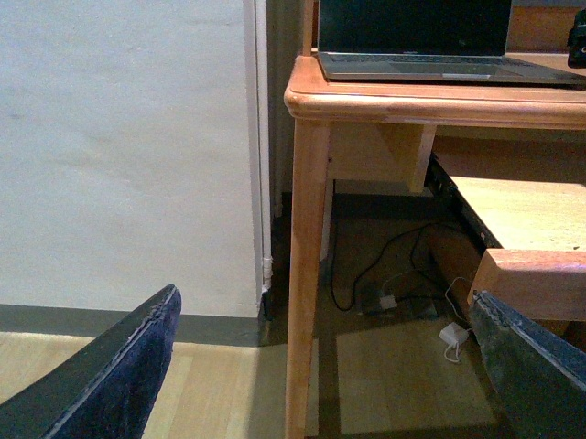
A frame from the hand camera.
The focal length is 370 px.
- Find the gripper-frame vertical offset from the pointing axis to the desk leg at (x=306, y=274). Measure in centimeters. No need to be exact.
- 23 centimeters down
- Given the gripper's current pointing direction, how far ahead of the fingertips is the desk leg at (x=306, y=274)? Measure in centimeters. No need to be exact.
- 30 centimeters
